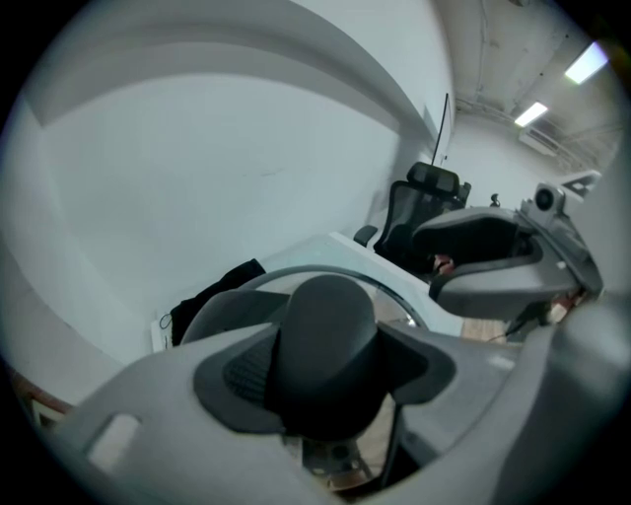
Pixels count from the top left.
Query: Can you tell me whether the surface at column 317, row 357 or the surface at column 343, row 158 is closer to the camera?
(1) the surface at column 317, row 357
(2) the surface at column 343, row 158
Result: 1
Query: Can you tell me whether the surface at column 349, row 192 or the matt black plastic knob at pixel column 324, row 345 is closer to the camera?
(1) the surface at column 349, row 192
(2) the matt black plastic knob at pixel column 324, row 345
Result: 2
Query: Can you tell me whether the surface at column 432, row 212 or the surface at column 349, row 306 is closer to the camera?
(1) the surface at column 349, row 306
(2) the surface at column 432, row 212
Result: 1
